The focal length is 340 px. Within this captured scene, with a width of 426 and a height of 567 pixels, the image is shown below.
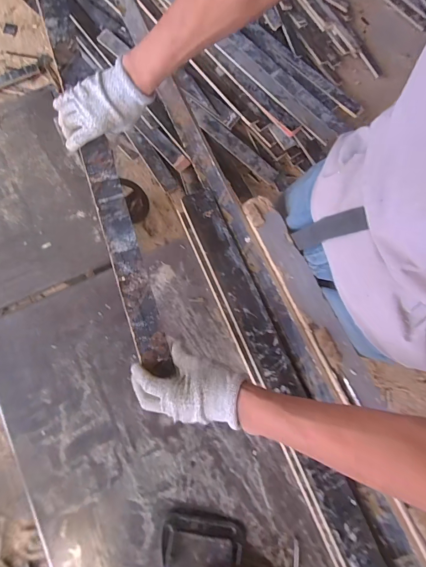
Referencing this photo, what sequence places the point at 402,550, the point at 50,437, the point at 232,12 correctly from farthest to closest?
the point at 402,550 > the point at 50,437 > the point at 232,12

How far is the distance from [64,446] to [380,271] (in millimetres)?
543

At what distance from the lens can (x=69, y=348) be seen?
603mm

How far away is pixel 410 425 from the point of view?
391mm

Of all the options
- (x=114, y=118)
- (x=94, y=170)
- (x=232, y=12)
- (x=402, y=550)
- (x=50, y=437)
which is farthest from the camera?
(x=402, y=550)

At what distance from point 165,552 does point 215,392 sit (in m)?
0.30

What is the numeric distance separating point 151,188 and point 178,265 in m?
0.88

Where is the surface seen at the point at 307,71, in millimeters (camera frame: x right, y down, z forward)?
(441, -995, 1515)

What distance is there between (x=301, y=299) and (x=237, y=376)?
0.21 m

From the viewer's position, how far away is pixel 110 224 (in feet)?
1.72

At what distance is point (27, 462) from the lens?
57.0 centimetres

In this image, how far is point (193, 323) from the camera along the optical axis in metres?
0.65

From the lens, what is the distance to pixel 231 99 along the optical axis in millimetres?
1420

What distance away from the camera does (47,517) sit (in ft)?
1.91

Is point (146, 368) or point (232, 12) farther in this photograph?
point (146, 368)

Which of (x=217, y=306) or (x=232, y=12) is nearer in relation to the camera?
(x=232, y=12)

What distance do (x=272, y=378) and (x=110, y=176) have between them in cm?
43.9

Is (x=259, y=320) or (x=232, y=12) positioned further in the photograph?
(x=259, y=320)

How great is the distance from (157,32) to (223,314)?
0.47 meters

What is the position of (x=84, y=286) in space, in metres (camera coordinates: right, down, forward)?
(-0.235, 0.003, 0.612)

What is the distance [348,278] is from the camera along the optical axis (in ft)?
1.60

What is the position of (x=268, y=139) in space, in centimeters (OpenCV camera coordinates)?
(24.6, -64.9, 148.0)

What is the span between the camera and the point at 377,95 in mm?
1797
